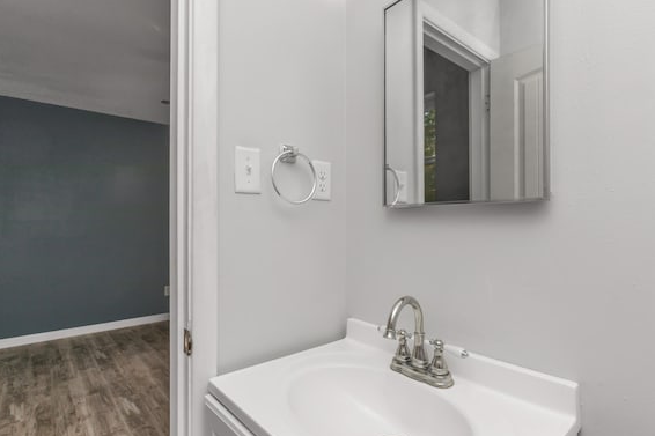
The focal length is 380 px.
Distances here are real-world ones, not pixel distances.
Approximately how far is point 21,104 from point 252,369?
147 inches

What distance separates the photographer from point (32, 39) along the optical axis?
242 centimetres

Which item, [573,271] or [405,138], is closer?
[573,271]

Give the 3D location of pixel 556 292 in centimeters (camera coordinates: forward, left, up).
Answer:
(76, -46, -15)

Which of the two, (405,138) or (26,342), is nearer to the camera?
(405,138)

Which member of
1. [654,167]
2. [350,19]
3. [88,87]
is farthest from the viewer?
[88,87]

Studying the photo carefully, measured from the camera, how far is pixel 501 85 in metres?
0.83

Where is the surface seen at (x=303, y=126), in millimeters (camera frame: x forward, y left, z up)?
(1107, 70, 271)

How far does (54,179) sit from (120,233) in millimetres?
752

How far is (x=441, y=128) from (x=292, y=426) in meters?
0.76

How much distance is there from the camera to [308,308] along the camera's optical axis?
1.12 metres

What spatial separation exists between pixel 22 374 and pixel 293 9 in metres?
3.21

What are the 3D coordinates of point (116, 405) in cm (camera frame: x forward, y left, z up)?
(229, 127, -112)

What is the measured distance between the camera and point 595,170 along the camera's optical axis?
705 mm

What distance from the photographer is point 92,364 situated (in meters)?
2.92

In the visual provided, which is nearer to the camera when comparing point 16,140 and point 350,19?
point 350,19

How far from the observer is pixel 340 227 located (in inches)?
47.6

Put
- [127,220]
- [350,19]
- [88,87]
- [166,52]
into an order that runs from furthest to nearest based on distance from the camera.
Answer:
1. [127,220]
2. [88,87]
3. [166,52]
4. [350,19]

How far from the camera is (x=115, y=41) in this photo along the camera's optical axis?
2.47 meters

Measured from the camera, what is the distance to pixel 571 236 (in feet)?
2.42

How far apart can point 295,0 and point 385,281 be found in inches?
33.9

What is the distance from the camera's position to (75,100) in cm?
341

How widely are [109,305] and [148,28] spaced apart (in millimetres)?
2757
